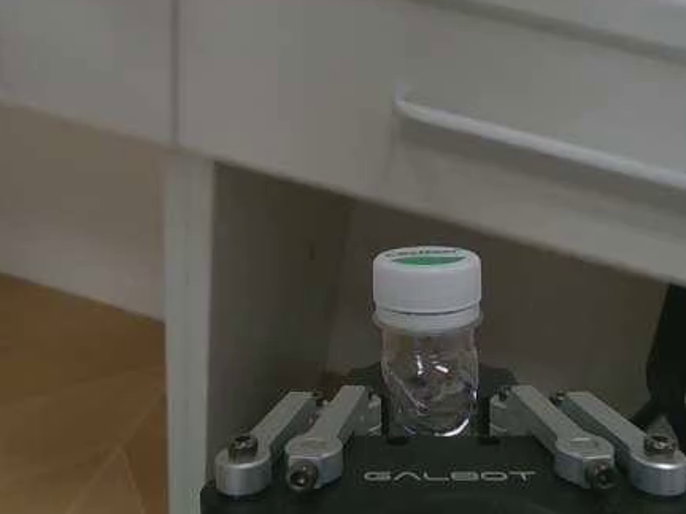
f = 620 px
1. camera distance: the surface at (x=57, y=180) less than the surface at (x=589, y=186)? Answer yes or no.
no
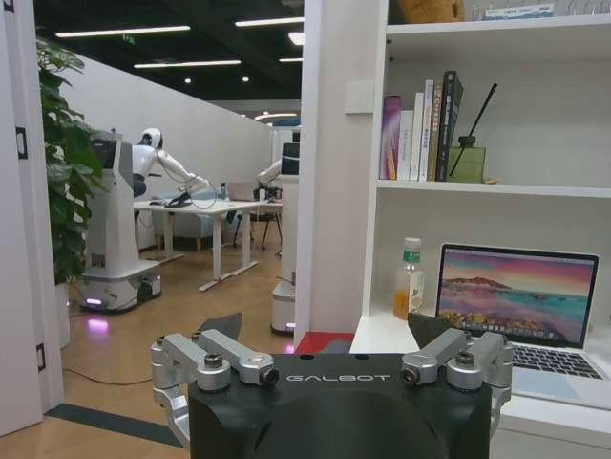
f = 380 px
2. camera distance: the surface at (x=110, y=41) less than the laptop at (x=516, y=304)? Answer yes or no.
no
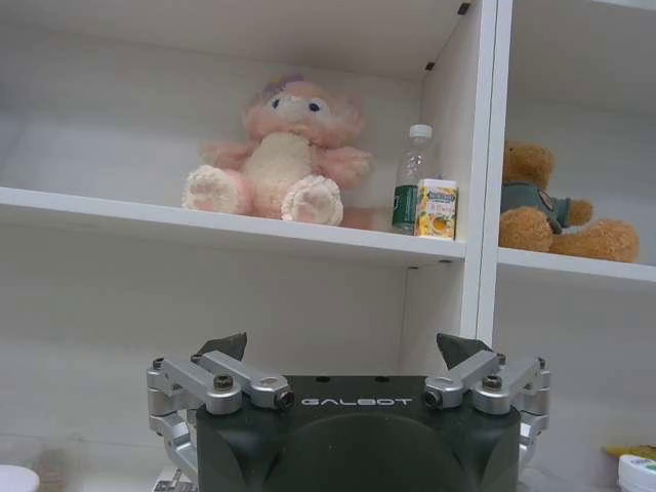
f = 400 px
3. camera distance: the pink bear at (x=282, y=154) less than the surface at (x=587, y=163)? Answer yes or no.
yes
